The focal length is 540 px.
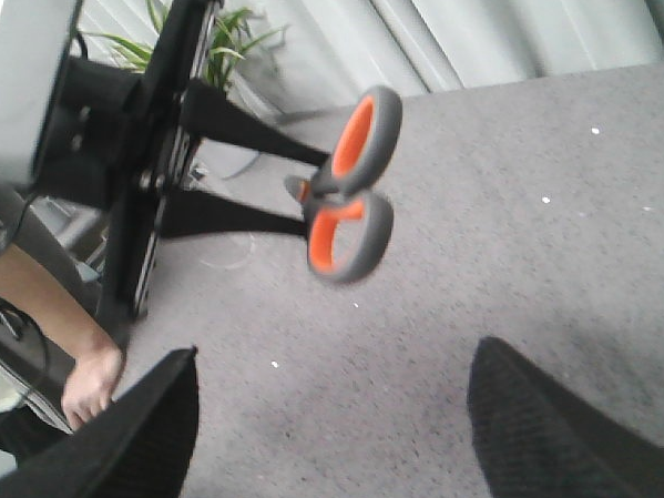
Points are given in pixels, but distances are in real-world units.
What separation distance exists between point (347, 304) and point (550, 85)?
0.358 m

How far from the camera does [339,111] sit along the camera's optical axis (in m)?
1.012

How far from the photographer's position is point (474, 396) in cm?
11.1

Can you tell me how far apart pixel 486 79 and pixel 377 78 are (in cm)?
19.4

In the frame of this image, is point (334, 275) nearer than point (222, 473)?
Yes

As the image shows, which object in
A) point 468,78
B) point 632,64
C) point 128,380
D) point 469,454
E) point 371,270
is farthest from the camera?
point 128,380

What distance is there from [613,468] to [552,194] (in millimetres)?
500

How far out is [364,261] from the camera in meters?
0.210

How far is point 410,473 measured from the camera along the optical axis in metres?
0.423

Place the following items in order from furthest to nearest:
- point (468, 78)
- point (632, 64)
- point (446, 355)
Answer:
point (468, 78)
point (632, 64)
point (446, 355)

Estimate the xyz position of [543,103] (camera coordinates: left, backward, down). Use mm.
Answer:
(-248, -634, -170)

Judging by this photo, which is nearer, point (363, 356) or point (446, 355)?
point (446, 355)

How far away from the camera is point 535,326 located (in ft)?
1.438

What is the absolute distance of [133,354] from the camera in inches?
34.39

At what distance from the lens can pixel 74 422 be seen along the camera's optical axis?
0.629 m

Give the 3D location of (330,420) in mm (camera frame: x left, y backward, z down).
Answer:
(1, -510, 159)

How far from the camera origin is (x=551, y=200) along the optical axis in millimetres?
522

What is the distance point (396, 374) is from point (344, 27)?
1.773 feet

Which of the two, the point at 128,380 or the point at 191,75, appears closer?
the point at 191,75

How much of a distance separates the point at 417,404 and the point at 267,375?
21.4 cm

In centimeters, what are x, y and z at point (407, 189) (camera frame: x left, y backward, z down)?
(-9.7, -69.5, -7.7)

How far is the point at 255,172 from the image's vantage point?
42.98 inches
